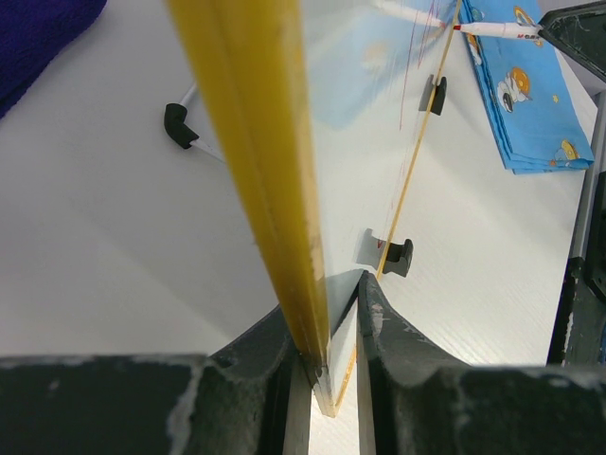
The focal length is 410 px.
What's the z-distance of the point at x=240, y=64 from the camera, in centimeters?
Approx. 5 centimeters.
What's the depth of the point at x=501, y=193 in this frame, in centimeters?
Approx. 38 centimeters.
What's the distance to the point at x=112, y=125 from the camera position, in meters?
Approx. 0.22 meters.
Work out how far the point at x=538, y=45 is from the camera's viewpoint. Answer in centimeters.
Approx. 49 centimeters.
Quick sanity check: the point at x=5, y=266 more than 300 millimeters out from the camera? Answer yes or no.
No.
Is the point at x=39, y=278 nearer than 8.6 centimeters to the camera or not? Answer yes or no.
No.
